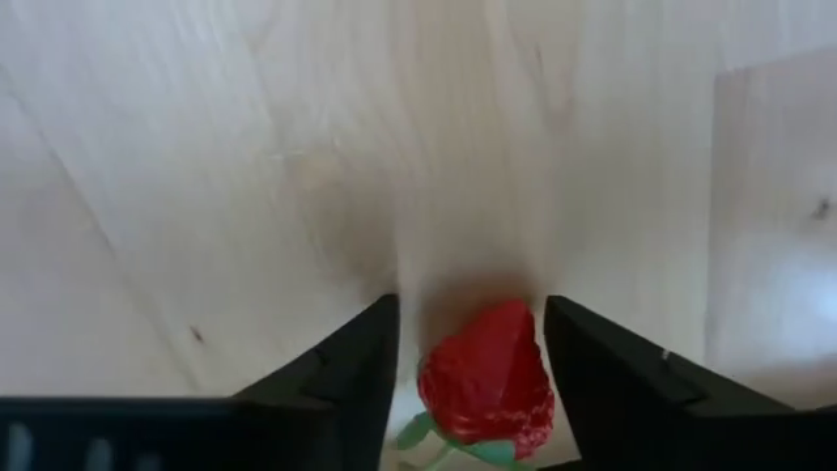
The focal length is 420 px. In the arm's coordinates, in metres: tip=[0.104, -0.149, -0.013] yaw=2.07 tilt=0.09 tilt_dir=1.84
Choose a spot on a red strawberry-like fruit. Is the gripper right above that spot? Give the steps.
Red strawberry-like fruit: pixel (487, 394)
Spot straight below the gripper: (461, 314)
Offset right in the picture ≈ 0.002 m
Offset up in the picture ≈ -0.007 m
Picture right, in the arm's axes = (cos(yaw), sin(yaw)) = (cos(2.07), sin(2.07)) = (-0.479, 0.878)
Picture up, in the arm's axes = (-sin(yaw), cos(yaw)) = (-0.878, -0.479)
Move = offset right * picture right + offset up * picture up = 0.002 * (-0.479, 0.878) + (-0.007) * (-0.878, -0.479) = (0.005, 0.005) m
Goal = tip + move = (0.104, -0.149) + (0.005, 0.005) = (0.109, -0.144) m
Distance to move = sqrt(0.005^2 + 0.005^2) = 0.007 m
Lined up (within 0.02 m)? 0.007 < 0.02, so yes
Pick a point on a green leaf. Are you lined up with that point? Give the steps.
Green leaf: pixel (495, 452)
Spot straight below the gripper: (461, 314)
Offset right in the picture ≈ 0.004 m
Offset up in the picture ≈ -0.023 m
Picture right, in the arm's axes = (cos(yaw), sin(yaw)) = (cos(2.07), sin(2.07)) = (-0.479, 0.878)
Picture up, in the arm's axes = (-sin(yaw), cos(yaw)) = (-0.878, -0.479)
Move = offset right * picture right + offset up * picture up = 0.004 * (-0.479, 0.878) + (-0.023) * (-0.878, -0.479) = (0.018, 0.015) m
Goal = tip + move = (0.104, -0.149) + (0.018, 0.015) = (0.122, -0.134) m
Distance to move = sqrt(0.018^2 + 0.015^2) = 0.023 m
Lined up (within 0.02 m)? 0.023 >= 0.02, so no
